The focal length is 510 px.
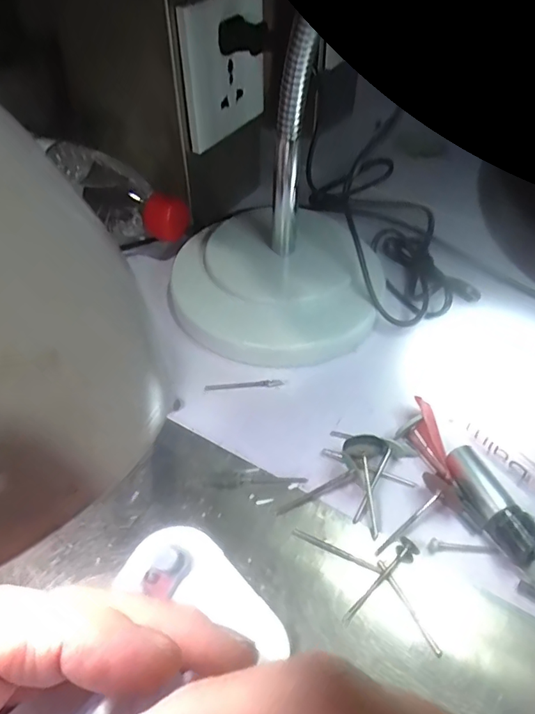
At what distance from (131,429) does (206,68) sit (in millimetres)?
311

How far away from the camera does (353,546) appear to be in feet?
0.784

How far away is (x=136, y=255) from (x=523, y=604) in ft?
1.077

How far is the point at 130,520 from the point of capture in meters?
0.247

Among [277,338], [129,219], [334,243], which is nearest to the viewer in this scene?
[277,338]

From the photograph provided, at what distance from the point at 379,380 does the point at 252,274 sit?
0.362ft

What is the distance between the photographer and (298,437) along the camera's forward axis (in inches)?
11.11

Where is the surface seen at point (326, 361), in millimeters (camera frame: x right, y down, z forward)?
(37, 3, 315)

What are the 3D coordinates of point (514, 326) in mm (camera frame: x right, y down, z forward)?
(168, -21, 344)

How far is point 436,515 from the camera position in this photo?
0.825 ft

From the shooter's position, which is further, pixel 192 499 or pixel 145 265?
pixel 145 265

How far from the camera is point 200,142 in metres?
0.359

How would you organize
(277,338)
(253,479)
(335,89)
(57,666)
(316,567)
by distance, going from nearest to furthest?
(57,666)
(316,567)
(253,479)
(277,338)
(335,89)

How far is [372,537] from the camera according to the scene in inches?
9.52

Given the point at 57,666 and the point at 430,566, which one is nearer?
the point at 57,666

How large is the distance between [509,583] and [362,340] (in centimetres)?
15.8

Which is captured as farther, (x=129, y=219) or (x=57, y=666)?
(x=129, y=219)

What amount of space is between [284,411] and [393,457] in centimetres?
6.7

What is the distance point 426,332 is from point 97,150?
297 millimetres

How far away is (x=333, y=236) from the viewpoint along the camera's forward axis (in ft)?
1.196

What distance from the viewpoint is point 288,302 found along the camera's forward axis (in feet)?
1.093

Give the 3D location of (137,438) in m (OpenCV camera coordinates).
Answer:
(-0.023, 0.015, 0.091)

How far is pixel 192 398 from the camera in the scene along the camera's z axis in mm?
296
